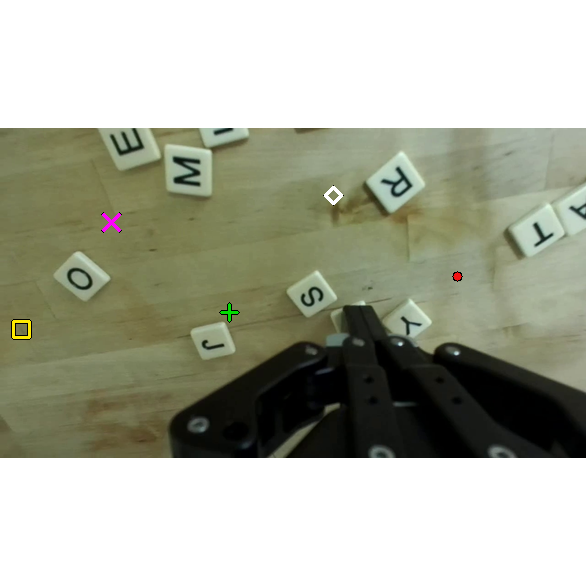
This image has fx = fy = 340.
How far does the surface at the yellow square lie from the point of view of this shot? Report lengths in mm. 177
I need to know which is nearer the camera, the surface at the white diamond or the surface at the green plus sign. surface at the white diamond
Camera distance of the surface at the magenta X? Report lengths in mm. 152
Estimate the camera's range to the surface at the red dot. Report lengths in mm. 166
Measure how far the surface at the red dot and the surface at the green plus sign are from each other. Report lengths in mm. 116
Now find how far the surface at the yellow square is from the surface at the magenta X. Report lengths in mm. 83
